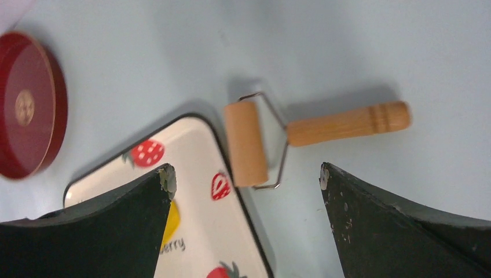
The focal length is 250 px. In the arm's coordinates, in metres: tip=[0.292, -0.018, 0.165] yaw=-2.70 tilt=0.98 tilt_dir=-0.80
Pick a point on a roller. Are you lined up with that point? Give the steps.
Roller: pixel (245, 142)
Spot straight below the gripper: (303, 157)
Gap right in the image ≈ -0.055 m
Gap up in the image ≈ 0.017 m
Image right, in the arm's axes = (cos(yaw), sin(yaw)) = (cos(-2.70), sin(-2.70)) = (-0.904, -0.427)
Image up, in the arm's axes = (-sin(yaw), cos(yaw)) = (0.427, -0.904)
Move = gap right × image right + gap up × image up = -0.055 × (-0.904, -0.427) + 0.017 × (0.427, -0.904) = (0.057, 0.008) m
Goal = tip + move = (0.292, -0.018) + (0.057, 0.008) = (0.349, -0.010) m
Distance to move = √(0.057² + 0.008²) = 0.058 m
Lined up (within 0.02 m)? 0.058 ≥ 0.02, so no
